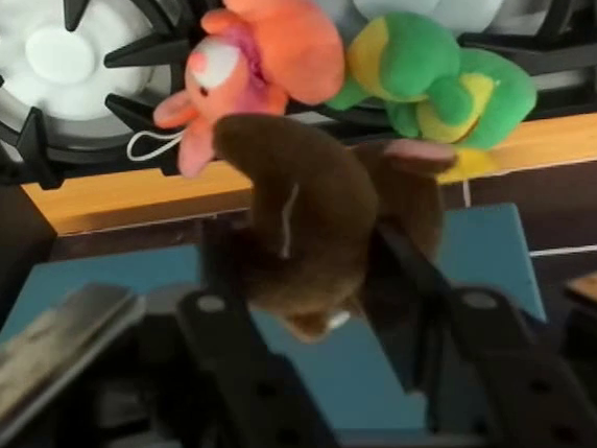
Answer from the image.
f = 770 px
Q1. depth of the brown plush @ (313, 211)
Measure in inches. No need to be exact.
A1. Approximately 6 inches.

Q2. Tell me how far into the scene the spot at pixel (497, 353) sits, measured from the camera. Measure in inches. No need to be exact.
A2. Approximately 4 inches.

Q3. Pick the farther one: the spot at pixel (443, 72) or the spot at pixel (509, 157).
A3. The spot at pixel (509, 157).

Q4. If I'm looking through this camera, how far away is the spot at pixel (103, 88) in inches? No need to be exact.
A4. Approximately 13 inches.

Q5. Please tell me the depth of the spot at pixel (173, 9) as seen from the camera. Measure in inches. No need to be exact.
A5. Approximately 11 inches.

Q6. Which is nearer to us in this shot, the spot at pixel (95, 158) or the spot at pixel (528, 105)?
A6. The spot at pixel (528, 105).

